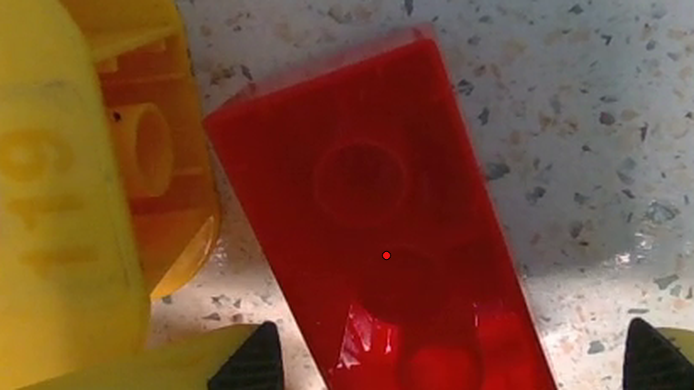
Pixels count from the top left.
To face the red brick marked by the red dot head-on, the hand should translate 0.9 centimetres left and 1.5 centimetres up.
